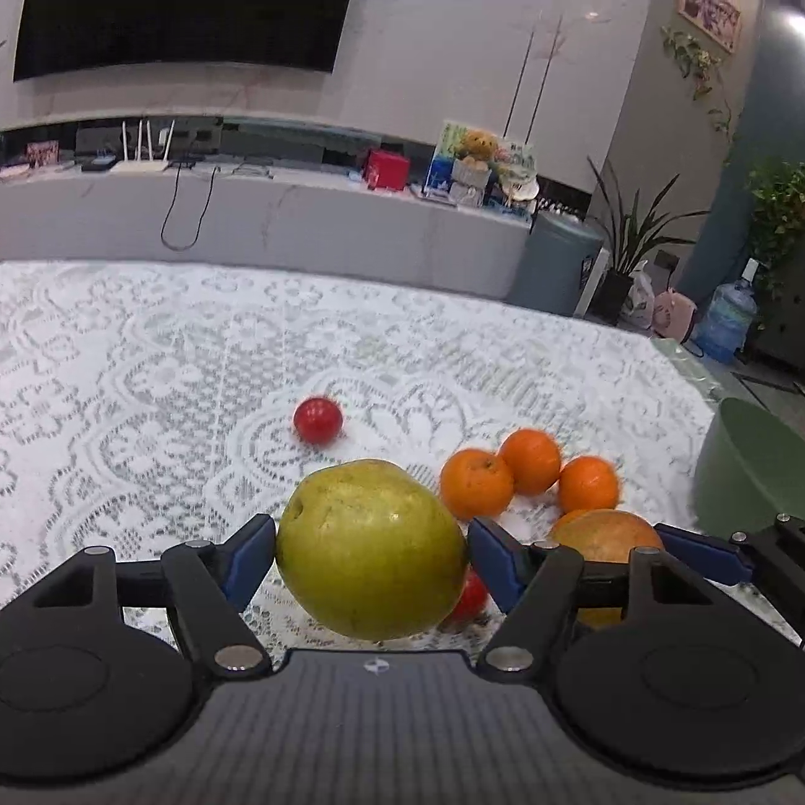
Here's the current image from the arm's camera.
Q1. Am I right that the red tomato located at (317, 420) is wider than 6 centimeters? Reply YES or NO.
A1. NO

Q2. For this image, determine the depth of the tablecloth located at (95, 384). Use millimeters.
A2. 299 millimeters

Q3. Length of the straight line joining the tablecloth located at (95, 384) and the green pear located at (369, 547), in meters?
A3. 0.277 meters

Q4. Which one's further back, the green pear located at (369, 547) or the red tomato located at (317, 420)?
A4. The red tomato

